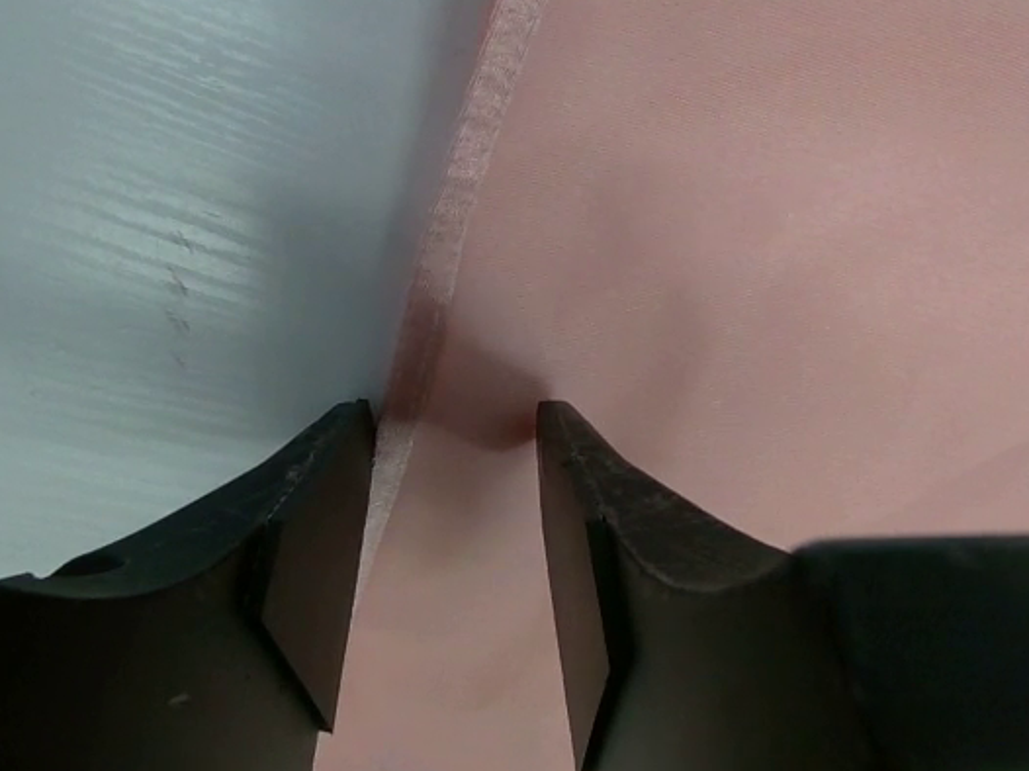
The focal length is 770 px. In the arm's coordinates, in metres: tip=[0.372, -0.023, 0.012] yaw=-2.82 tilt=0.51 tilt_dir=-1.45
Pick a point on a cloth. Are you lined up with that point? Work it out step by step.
Cloth: pixel (771, 212)
Going straight down, the gripper lands at: (452, 408)
Error right in the picture ≈ 0.060 m
Error up in the picture ≈ 0.038 m
Picture right, in the arm's axes = (cos(yaw), sin(yaw)) = (cos(-2.82), sin(-2.82)) = (-0.949, -0.316)
Picture up, in the arm's axes = (-sin(yaw), cos(yaw)) = (0.316, -0.949)
Move = error right × picture right + error up × picture up = 0.060 × (-0.949, -0.316) + 0.038 × (0.316, -0.949) = (-0.045, -0.055) m
New position = tip + move = (0.372, -0.023) + (-0.045, -0.055) = (0.327, -0.078) m
Distance to move = √((-0.045)² + (-0.055)²) = 0.071 m
Lined up (within 0.02 m)? 0.071 ≥ 0.02, so no
